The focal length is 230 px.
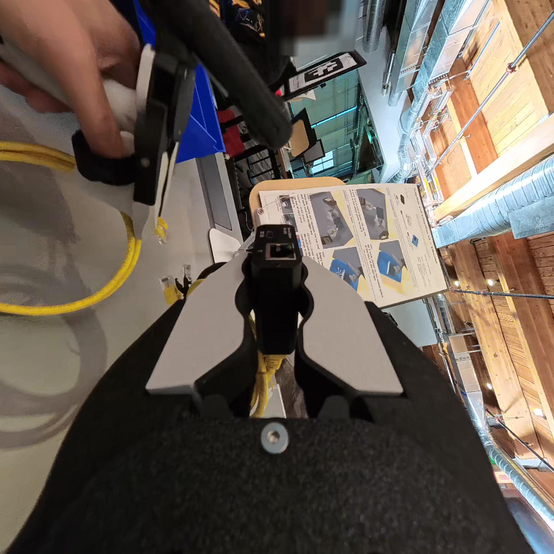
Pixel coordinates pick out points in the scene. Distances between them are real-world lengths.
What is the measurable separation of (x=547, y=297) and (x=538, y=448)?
3.686 meters

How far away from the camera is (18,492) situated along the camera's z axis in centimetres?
16.0

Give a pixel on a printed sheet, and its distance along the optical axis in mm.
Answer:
(359, 239), 511 mm

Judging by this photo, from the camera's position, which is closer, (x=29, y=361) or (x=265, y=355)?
(x=265, y=355)

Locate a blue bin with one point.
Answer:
(198,114)

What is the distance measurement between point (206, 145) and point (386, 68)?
5.963 metres

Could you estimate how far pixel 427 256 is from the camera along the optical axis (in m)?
0.570

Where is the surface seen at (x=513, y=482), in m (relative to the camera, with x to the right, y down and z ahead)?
(3.694, 3.203, 3.626)

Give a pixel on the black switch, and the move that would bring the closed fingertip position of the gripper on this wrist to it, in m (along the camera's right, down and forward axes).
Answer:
(275, 287), offset (0.000, 0.015, -0.042)

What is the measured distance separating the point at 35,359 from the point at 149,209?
0.495 feet

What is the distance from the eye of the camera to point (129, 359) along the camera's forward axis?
2.72 inches

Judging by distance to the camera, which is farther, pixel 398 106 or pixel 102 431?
pixel 398 106

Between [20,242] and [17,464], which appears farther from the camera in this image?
[20,242]

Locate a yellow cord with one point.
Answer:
(265, 377)

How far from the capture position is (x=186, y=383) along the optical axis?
0.206 feet

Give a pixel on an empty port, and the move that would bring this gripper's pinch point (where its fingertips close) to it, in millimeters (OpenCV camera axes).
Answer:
[281,251], offset (2, -1, -38)

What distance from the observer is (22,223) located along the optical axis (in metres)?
0.201

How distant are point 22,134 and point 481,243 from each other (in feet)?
18.573

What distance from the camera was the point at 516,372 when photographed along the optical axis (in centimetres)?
420.5

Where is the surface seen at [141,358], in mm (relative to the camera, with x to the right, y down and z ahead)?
(-40, 24, 69)

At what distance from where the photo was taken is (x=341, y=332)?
7.9 cm

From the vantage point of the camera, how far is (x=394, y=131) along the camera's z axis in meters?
4.874
